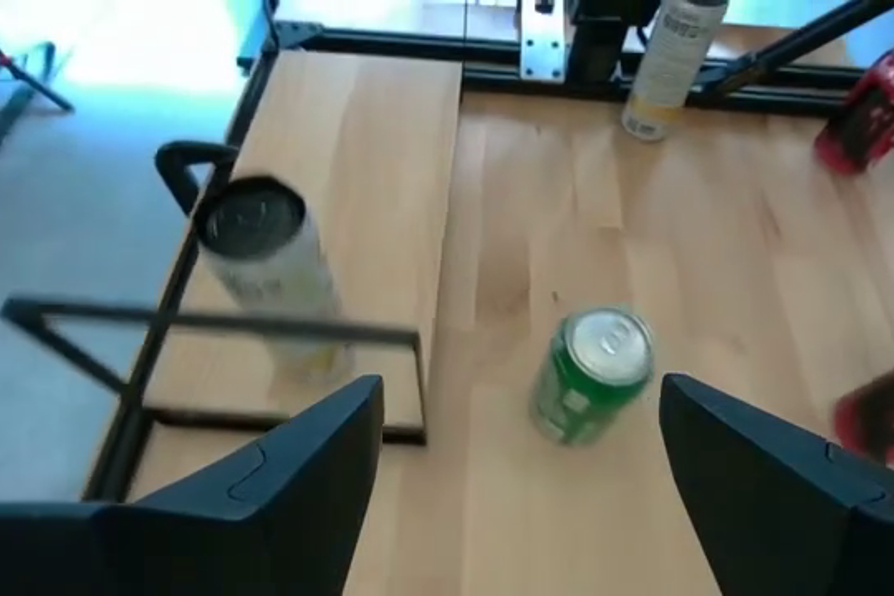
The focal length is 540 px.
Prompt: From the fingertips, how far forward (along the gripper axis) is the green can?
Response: 18.2 centimeters

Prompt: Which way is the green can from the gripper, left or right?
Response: Right

